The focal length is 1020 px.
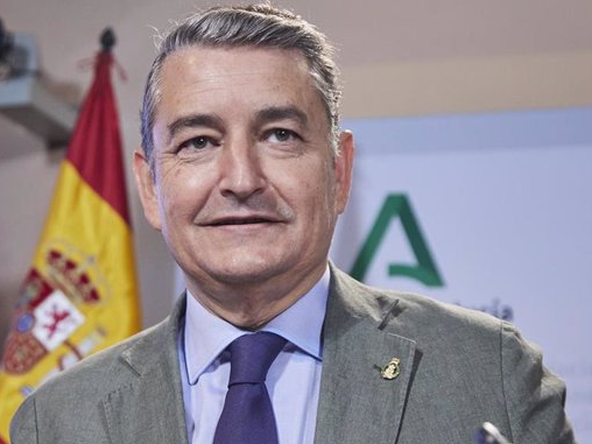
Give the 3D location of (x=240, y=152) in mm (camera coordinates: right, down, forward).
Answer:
(-81, -103, 1497)

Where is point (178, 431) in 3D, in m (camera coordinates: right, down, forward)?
(-0.17, 0.31, 1.50)

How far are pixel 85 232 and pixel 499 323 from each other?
1.78 meters

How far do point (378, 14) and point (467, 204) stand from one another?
78 cm

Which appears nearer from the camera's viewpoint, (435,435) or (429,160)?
(435,435)

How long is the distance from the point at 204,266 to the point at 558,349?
1.72 m

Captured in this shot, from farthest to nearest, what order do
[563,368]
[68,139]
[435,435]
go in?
[68,139] > [563,368] > [435,435]

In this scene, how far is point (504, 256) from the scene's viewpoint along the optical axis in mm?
3038

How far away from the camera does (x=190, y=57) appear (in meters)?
1.62

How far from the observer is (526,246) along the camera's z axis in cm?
303

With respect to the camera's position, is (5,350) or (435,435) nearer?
(435,435)

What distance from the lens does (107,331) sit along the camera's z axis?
2967mm

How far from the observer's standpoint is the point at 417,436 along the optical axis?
143 cm

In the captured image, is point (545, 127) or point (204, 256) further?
point (545, 127)

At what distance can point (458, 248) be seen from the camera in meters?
3.08

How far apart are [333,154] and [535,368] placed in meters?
0.46

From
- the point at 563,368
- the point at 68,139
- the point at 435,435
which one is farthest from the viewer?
the point at 68,139

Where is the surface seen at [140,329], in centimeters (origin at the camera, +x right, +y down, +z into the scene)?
(-47, 32, 305)

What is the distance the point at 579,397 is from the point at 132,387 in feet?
5.57

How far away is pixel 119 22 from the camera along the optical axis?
3624 millimetres

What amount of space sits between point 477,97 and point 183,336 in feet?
6.27

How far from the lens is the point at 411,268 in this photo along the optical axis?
3085 millimetres

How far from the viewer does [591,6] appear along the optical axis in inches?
131
